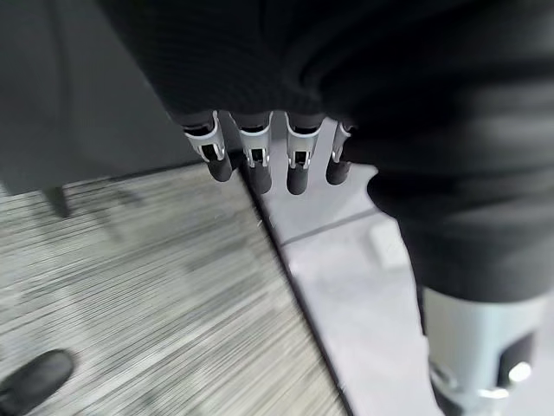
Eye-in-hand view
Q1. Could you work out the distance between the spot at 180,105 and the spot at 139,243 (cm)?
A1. 59.4 centimeters.

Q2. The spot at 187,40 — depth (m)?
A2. 0.066 meters.

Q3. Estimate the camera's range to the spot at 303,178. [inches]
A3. 7.3 inches.

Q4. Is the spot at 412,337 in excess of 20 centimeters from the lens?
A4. Yes.

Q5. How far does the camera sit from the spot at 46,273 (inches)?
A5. 20.1 inches.

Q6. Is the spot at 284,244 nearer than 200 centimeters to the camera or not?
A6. Yes.

